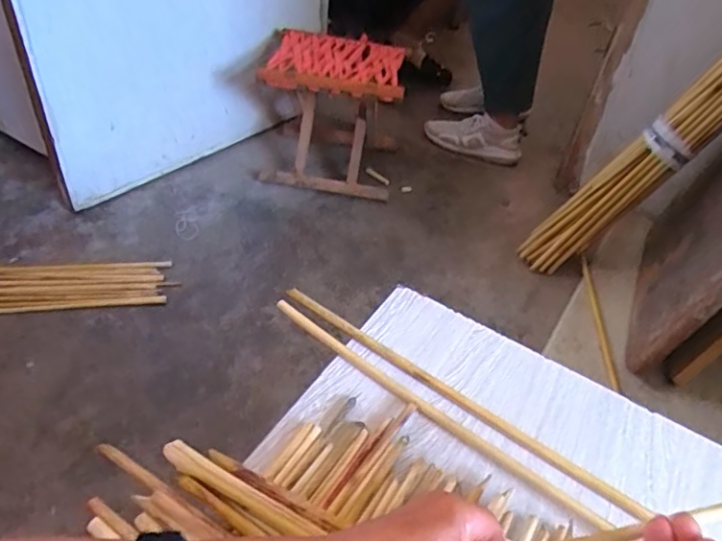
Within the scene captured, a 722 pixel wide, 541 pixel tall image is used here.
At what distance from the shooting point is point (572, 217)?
100.9 cm

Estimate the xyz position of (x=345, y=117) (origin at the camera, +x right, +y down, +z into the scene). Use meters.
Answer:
(-0.037, -0.362, 1.336)

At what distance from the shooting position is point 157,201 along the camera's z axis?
1.134m

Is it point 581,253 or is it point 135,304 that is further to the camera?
point 581,253

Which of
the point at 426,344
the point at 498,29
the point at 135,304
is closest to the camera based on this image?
the point at 426,344

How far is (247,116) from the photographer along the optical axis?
132.1 cm

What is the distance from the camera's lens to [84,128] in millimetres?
1060

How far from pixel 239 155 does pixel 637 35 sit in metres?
0.839

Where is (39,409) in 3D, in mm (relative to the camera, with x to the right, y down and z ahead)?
(-449, 194, 790)

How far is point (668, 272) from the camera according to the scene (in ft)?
3.017

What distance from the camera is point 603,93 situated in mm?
1078

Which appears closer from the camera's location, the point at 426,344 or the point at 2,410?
the point at 426,344

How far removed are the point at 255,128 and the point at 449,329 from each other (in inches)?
37.29

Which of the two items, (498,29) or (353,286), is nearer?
(353,286)

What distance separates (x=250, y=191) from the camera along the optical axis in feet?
3.924

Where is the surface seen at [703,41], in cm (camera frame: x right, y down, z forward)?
(63.8, -42.7, 105.4)

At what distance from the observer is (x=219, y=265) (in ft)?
3.350

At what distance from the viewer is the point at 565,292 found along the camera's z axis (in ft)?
3.365

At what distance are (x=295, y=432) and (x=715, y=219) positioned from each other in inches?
28.71

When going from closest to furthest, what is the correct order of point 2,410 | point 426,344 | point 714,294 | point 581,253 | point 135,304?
1. point 426,344
2. point 714,294
3. point 2,410
4. point 135,304
5. point 581,253

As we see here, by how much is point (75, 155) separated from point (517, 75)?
0.926 meters

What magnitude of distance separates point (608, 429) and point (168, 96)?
39.57 inches

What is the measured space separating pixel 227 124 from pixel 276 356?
641mm
